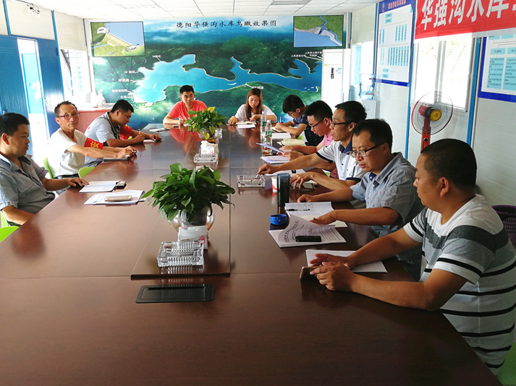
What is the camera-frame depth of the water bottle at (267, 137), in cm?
455.0
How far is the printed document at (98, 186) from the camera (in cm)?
311.6
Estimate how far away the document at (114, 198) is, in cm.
285.1
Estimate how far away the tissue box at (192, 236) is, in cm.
203.3
